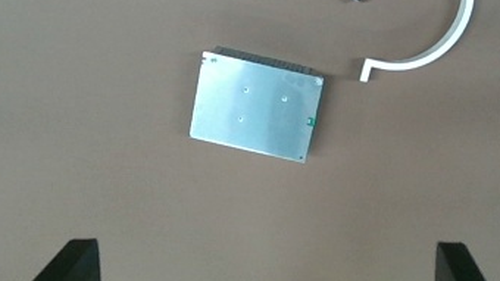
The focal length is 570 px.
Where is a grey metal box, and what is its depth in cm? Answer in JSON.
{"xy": [258, 102], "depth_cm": 60.8}
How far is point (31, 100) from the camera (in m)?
0.665
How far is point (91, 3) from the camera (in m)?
0.636
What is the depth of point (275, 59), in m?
0.636
